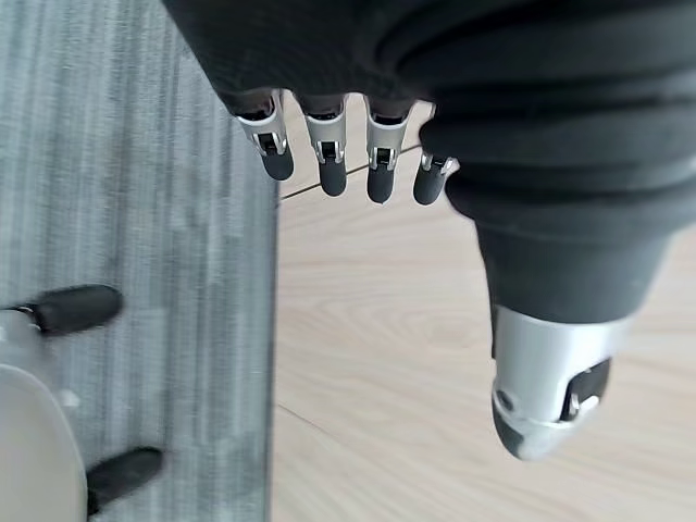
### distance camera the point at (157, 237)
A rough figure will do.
0.59 m

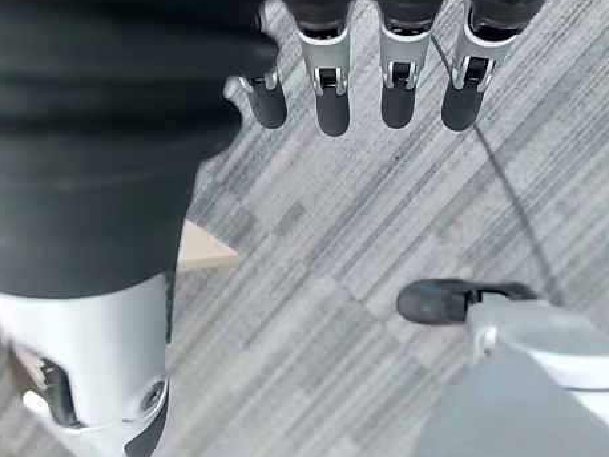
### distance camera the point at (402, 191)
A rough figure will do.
0.61 m

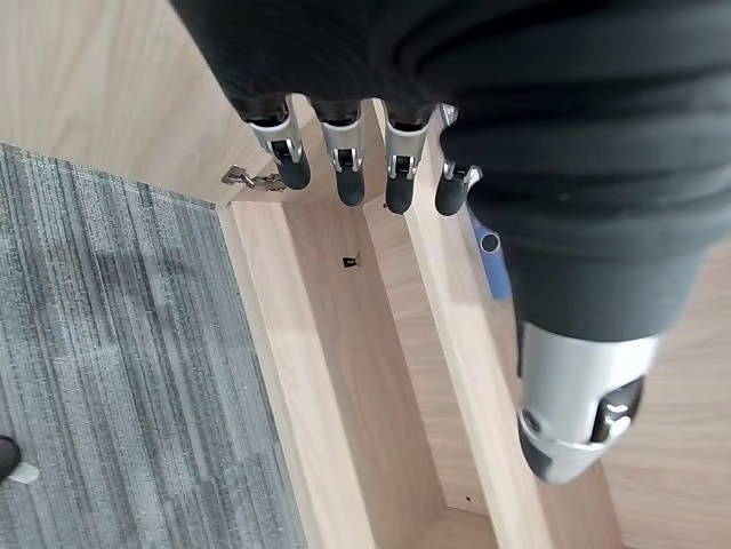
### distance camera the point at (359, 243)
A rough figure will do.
0.83 m

